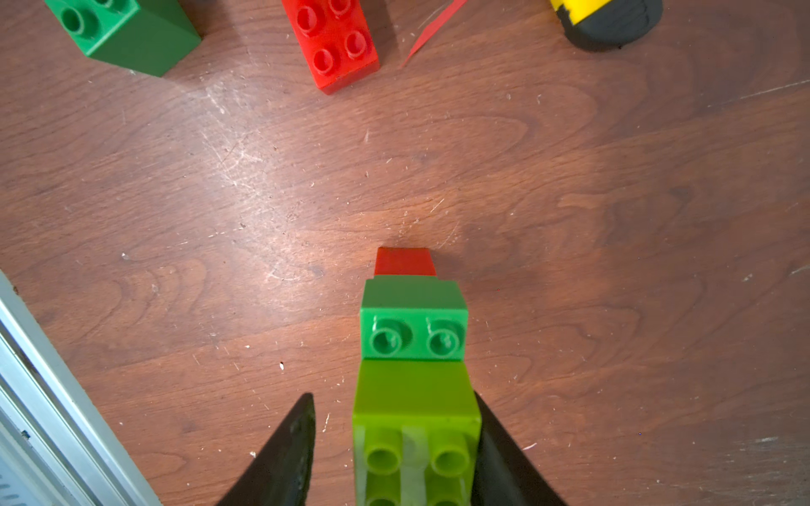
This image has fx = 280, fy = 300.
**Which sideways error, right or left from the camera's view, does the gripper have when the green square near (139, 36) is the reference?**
Right

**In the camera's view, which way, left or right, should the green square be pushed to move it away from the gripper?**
Left

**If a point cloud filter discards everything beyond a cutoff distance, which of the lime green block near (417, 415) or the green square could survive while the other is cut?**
The lime green block

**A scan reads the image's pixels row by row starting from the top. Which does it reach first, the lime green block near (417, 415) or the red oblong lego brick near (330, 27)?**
The red oblong lego brick

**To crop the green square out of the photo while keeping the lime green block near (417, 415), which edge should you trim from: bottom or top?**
Top

